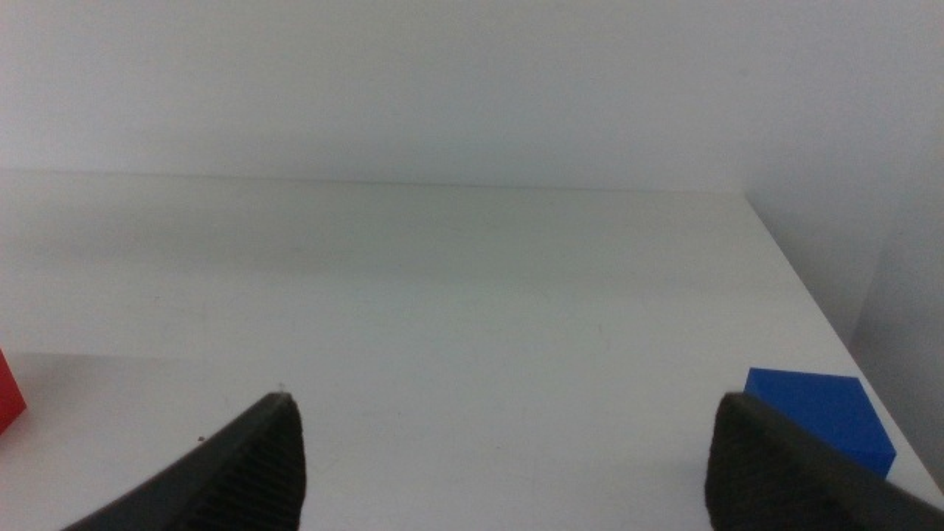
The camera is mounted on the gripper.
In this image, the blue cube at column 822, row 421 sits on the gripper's right.
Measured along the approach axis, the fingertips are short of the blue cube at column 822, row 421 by 0.141 m.
